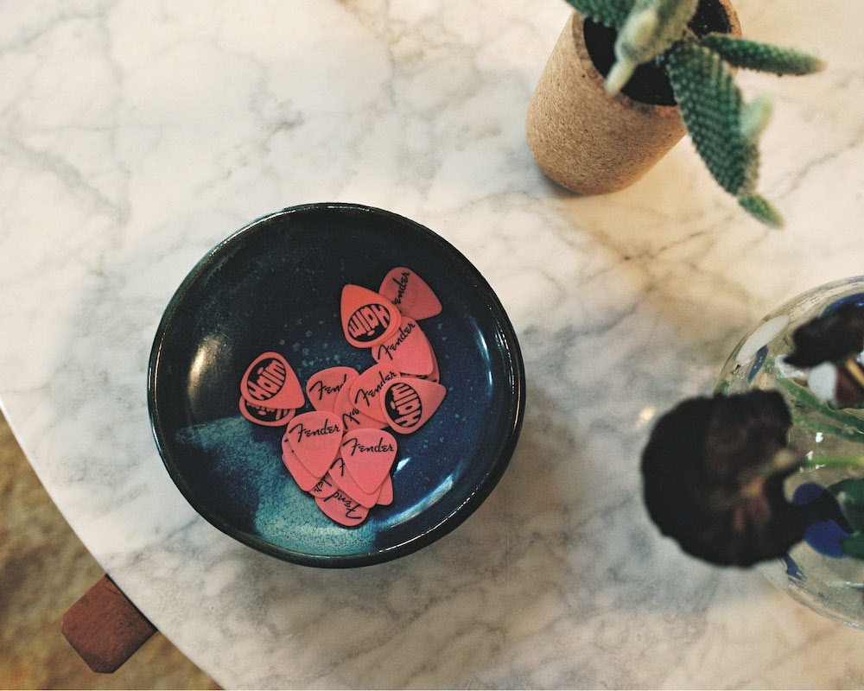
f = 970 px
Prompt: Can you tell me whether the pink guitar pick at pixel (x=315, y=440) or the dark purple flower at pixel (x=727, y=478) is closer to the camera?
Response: Going with the dark purple flower.

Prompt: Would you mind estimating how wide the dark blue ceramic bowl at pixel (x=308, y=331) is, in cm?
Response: My estimate is 14.4 cm.

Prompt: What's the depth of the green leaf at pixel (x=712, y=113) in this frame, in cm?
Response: 30.4 cm from the camera.

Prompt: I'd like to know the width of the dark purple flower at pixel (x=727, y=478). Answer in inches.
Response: Looks like 1.9 in.

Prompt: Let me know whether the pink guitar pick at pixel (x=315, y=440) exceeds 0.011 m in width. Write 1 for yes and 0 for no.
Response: 1

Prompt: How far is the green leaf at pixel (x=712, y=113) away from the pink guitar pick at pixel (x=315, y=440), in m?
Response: The distance is about 0.197 m.

